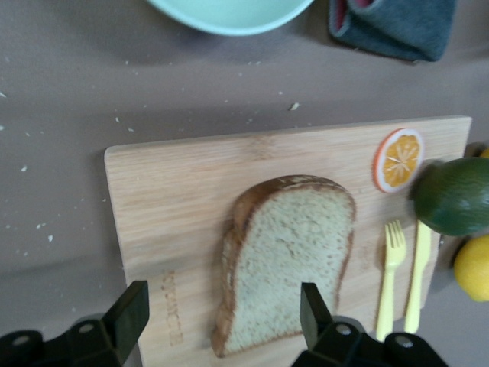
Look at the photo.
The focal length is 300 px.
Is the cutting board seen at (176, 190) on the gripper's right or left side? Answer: Left, that's it.
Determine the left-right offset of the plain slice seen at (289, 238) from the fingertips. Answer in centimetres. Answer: 4.3 centimetres right or so.
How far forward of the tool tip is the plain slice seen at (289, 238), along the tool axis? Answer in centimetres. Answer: Roughly 5.6 centimetres.
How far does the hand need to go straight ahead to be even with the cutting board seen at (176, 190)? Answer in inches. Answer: The cutting board seen at (176, 190) is 1.2 inches ahead.
